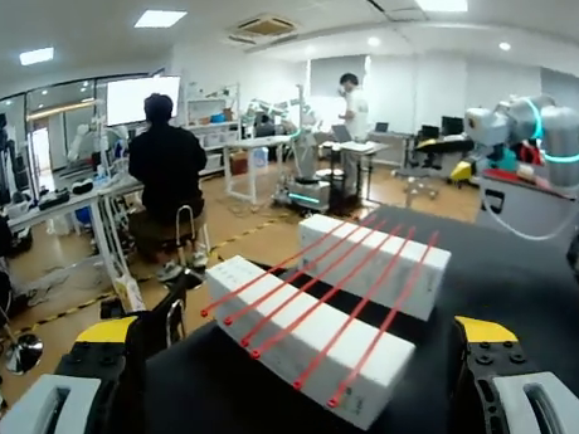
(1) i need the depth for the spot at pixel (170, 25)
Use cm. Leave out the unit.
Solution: 283.7
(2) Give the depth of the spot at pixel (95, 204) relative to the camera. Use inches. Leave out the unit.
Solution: 52.9
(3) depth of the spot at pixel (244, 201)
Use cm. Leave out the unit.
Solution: 339.2
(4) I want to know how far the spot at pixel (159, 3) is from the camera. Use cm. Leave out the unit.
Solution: 206.9
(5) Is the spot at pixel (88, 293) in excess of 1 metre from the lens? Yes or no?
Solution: Yes
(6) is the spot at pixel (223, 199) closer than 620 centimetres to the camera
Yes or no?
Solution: Yes
